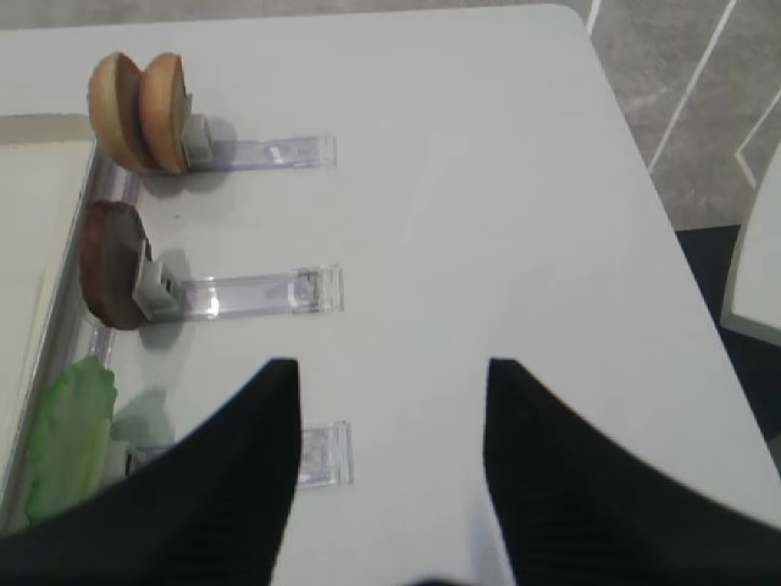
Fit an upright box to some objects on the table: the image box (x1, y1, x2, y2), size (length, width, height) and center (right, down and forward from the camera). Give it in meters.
1. clear plastic rail: [182, 115, 337, 172], [0.124, 0.034, 0.039], [-0.111, -0.133, 0.508] m

